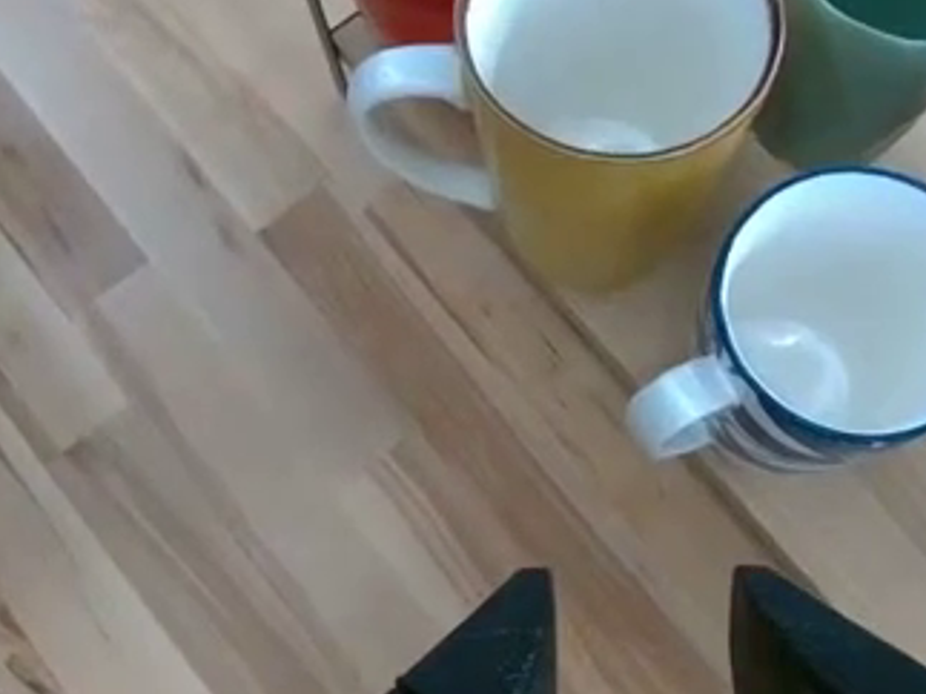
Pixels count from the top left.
the white blue-rimmed mug at (x=858, y=305) side relative to gripper (left/right): right
TCP to the cream mug at (x=620, y=78) along tool axis: 0.196 metres
wrist frame vert delta from the tool axis to the cream mug at (x=620, y=78): 0.062 metres up
